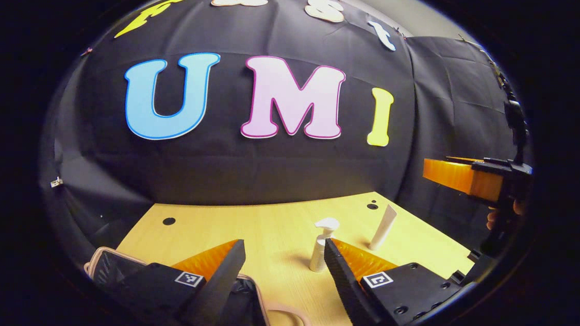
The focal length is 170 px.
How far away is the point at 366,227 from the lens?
1.716 ft

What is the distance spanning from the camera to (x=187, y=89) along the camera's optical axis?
381 mm

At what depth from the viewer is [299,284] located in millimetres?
291

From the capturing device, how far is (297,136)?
559 millimetres

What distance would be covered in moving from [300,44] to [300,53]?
0.04m

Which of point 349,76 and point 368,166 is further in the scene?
point 368,166

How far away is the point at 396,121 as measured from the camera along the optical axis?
0.68 m

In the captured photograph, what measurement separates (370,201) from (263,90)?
69.9cm

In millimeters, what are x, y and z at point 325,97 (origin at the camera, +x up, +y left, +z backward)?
(257, -122, -527)

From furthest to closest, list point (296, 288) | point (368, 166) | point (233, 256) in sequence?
point (368, 166) > point (296, 288) > point (233, 256)

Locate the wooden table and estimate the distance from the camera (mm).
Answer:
(275,225), 532 mm

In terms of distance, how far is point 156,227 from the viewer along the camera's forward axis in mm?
406

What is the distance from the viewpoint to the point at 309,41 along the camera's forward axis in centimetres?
43.7

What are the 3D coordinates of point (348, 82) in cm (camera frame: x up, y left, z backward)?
(35.1, -22.2, -54.3)

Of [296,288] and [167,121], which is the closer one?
[296,288]

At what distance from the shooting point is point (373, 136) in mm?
663

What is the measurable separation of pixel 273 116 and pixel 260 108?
0.05m

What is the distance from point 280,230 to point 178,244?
344 mm
